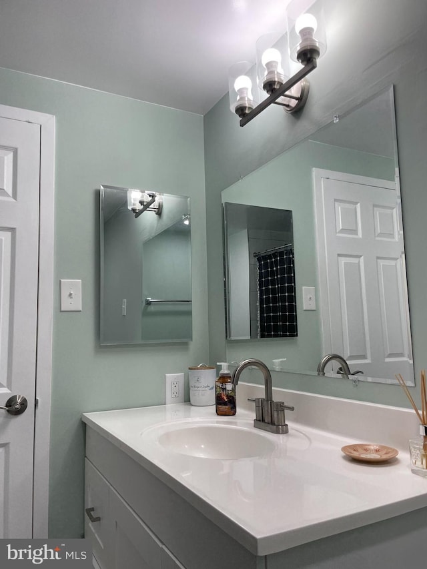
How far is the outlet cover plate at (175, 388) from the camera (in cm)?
188.8
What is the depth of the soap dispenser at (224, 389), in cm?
157.4
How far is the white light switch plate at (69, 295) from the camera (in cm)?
172.9
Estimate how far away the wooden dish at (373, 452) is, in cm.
101.7
